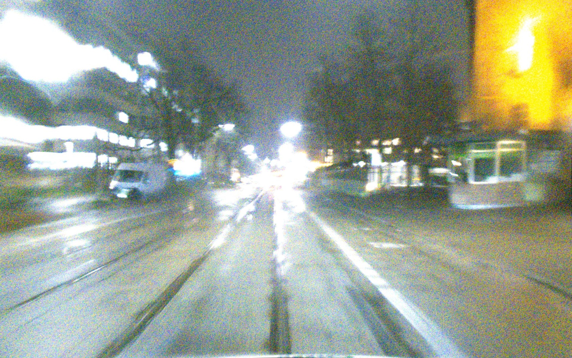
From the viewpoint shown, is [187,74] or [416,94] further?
[416,94]

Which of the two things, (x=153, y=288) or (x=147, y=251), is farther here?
(x=147, y=251)

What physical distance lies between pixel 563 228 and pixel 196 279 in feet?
35.1

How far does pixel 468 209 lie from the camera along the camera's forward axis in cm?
2089

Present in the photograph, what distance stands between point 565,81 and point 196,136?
41.4 meters

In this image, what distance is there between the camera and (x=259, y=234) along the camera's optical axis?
43.1 feet

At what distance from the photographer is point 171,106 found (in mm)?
42510

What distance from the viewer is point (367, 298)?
20.8 feet

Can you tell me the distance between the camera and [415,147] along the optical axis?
5555cm

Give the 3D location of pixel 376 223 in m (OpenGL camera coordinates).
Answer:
(2.95, -1.56, -16.56)

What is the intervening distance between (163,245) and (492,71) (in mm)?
19699

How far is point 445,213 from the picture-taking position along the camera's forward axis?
19777 millimetres

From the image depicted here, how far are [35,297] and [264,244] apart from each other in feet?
18.6

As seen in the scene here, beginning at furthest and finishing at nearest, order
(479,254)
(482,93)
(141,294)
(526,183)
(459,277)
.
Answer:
1. (482,93)
2. (526,183)
3. (479,254)
4. (459,277)
5. (141,294)

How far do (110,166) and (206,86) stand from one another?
14.5 m

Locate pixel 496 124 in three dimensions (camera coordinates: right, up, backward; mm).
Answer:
(10340, 2484, -24151)

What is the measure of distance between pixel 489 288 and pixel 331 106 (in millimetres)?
43868

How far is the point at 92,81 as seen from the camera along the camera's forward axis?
2274 inches

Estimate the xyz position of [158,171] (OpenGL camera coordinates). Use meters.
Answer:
(-9.35, 0.28, -33.94)

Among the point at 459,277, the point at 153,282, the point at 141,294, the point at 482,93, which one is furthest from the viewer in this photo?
the point at 482,93

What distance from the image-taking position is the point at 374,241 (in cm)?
1181

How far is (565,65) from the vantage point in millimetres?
20374

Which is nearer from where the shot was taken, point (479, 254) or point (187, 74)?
point (479, 254)
